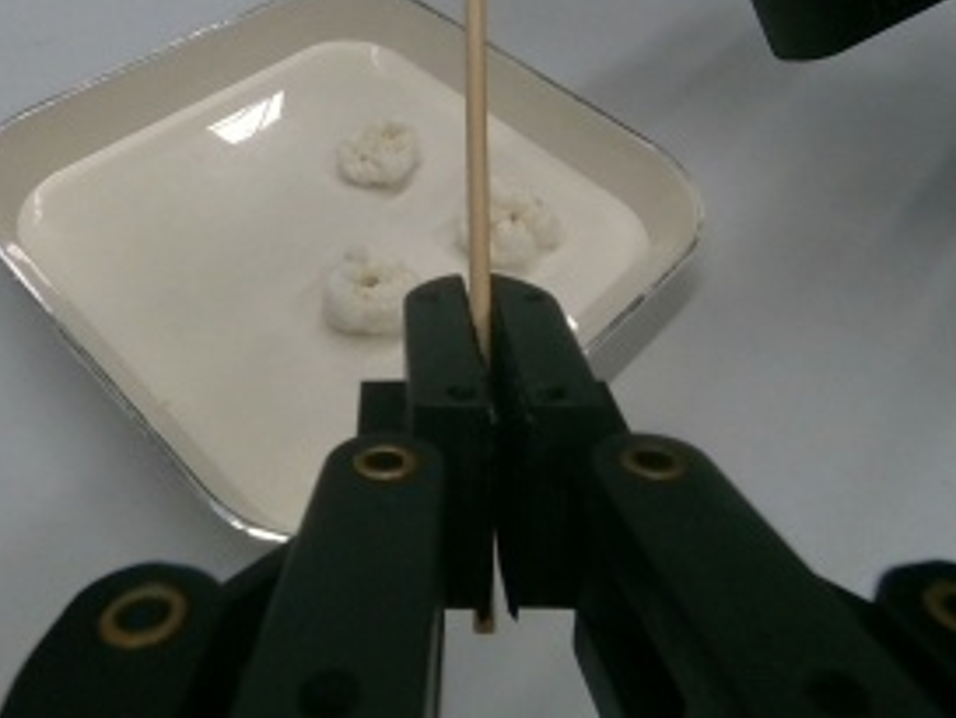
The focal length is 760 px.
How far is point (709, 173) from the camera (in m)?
0.234
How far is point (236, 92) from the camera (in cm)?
23.9
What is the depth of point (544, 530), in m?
0.070
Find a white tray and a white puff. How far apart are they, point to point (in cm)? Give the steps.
White tray: at (162, 204), depth ≈ 20.8 cm
White puff: at (365, 285), depth ≈ 18.5 cm
Gap in the image plane ≈ 6.1 cm
Depth gap = 20.8 - 18.5 = 2.3 cm
Distance = √(gap in the image plane² + depth gap²) = √(6.1² + 2.3²) = 6.5 cm
